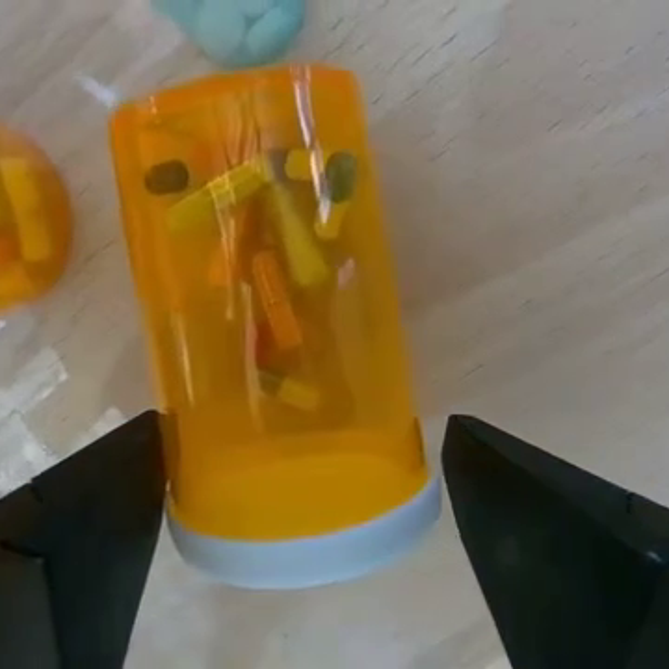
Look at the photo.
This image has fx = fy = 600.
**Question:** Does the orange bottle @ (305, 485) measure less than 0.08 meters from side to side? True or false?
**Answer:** true

